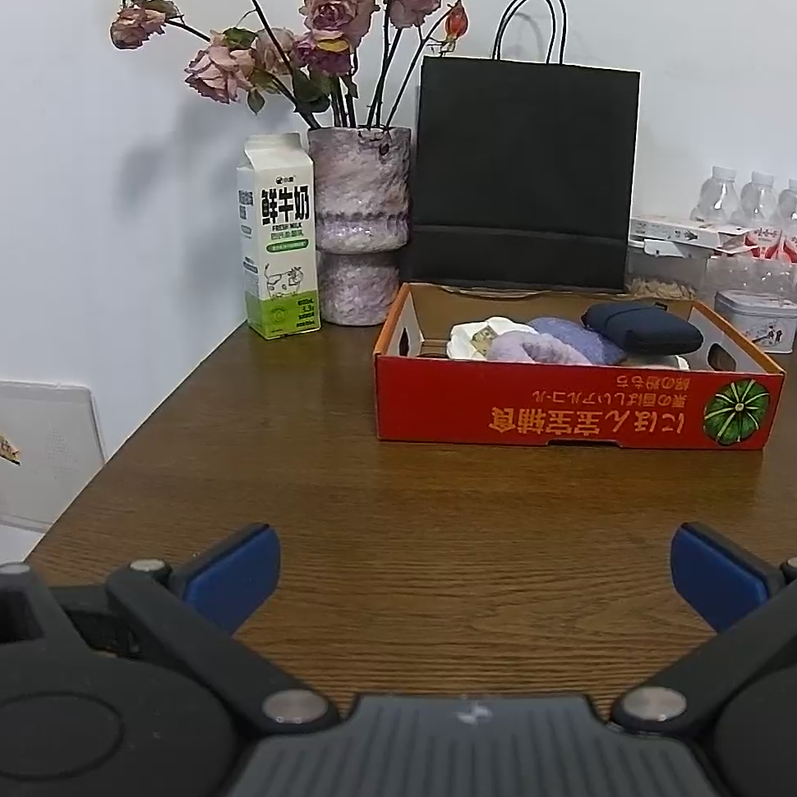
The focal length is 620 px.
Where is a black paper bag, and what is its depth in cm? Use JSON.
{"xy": [526, 175], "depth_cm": 68.1}
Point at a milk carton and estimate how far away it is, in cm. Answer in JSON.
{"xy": [279, 237], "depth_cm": 65.5}
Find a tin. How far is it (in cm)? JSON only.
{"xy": [760, 320], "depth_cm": 71.9}
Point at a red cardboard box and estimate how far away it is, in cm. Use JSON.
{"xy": [563, 409], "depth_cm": 46.5}
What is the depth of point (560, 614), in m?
0.308
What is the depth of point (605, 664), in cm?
27.3
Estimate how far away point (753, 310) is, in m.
0.715
